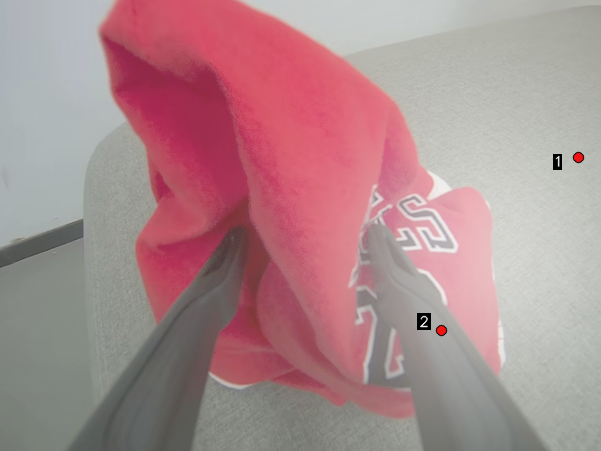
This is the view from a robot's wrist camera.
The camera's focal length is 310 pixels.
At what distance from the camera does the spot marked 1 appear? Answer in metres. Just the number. 0.253
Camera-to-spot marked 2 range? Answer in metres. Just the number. 0.072
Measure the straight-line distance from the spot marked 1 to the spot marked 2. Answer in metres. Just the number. 0.275
